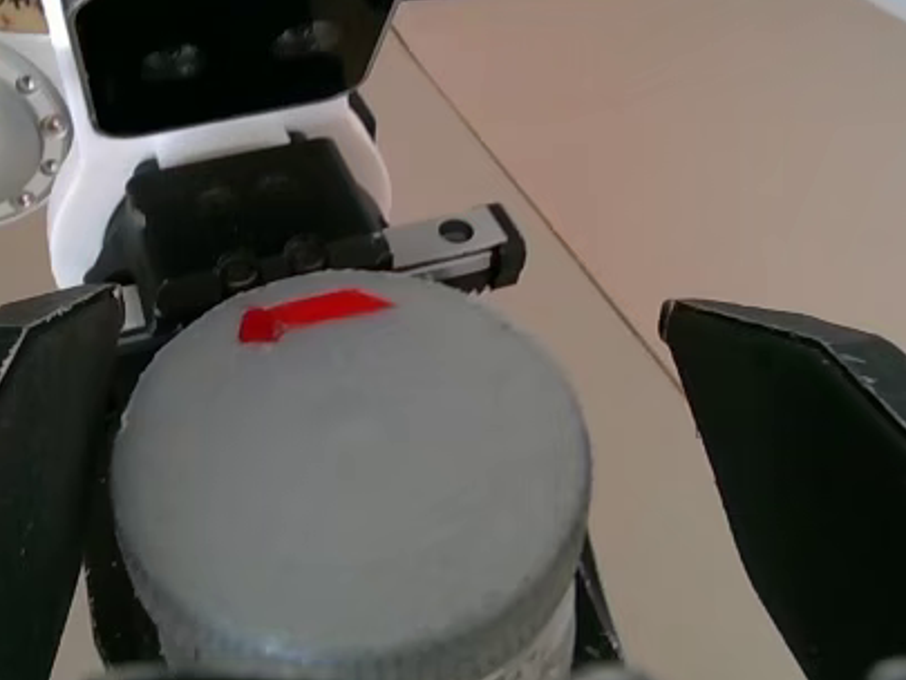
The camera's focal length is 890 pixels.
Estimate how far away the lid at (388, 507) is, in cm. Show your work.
Physical size ≈ 4.5 cm
Endpoints: (111, 476), (584, 529)
Size in pixels = √((584 − 111)² + (529 − 476)²) = 476 px
Distance = focal length × physical size / size in pixels = 890 × 4.5 / 476 = 8.4 cm
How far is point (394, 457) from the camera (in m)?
0.08
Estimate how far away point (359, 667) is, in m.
0.07
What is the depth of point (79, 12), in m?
0.10
